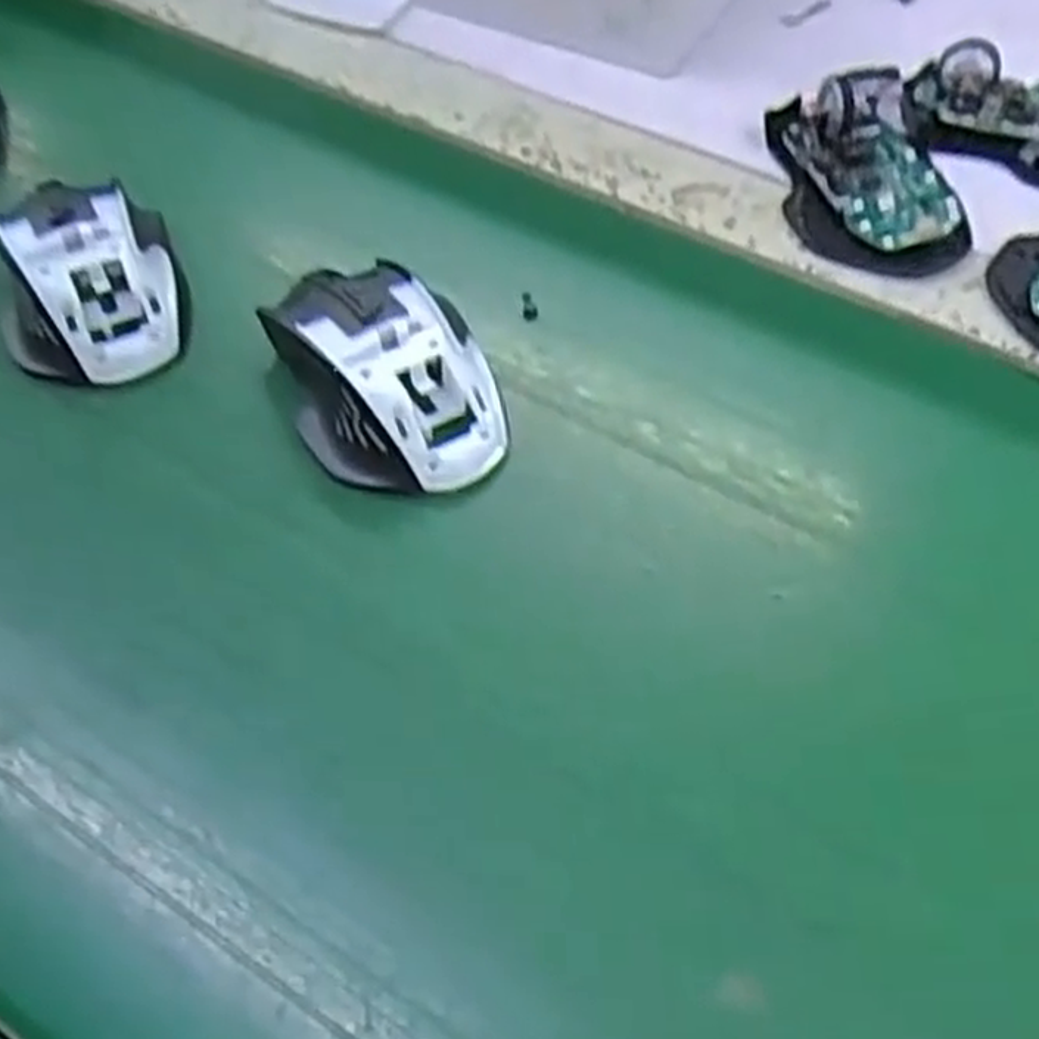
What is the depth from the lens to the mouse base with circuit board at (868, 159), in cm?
50.0
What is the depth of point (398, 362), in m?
0.412
